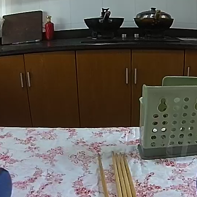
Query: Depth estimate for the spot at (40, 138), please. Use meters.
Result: 0.492 meters
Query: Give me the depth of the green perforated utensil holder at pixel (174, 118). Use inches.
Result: 14.7 inches
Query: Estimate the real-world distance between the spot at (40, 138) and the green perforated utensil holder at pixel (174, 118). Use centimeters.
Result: 29.5 centimeters
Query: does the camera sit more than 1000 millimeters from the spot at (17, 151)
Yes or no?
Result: no
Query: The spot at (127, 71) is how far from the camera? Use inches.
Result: 59.1 inches
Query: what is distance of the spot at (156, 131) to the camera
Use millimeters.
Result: 382 millimeters
